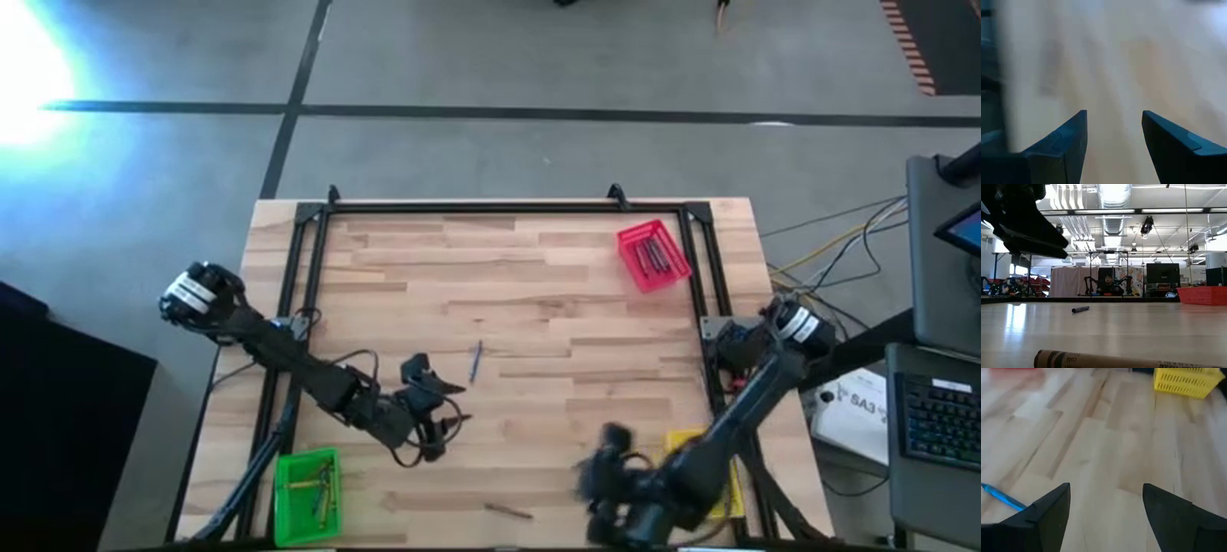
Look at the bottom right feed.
Operator: Going 30 millimetres along the direction the fingers point: short of the blue crayon located at (1003, 498) still?
Robot: Yes.
Operator: Wrist camera view: which way, up or down, to aim the gripper at the blue crayon located at (1003, 498)?
Robot: Down.
Operator: Find the left/right offset of the blue crayon located at (1003, 498) relative to the tips of the gripper. (in mm)
Robot: Left by 116 millimetres.
